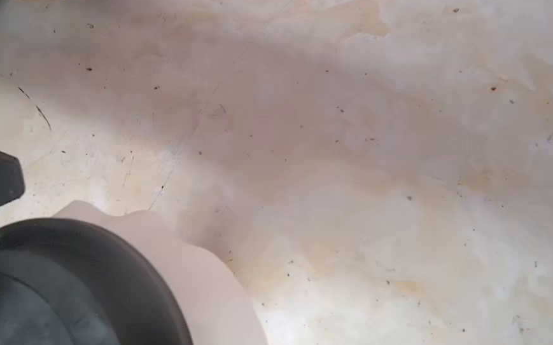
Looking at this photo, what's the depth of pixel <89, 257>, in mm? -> The camera is 106 mm from pixel <89, 257>.
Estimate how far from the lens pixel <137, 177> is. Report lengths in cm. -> 29.6 cm.
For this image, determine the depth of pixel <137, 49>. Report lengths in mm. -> Pixel <137, 49> sits about 317 mm away.
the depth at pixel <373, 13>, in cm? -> 32.0 cm from the camera.
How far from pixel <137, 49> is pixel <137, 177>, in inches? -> I get 3.7 in.
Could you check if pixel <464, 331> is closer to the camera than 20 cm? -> no
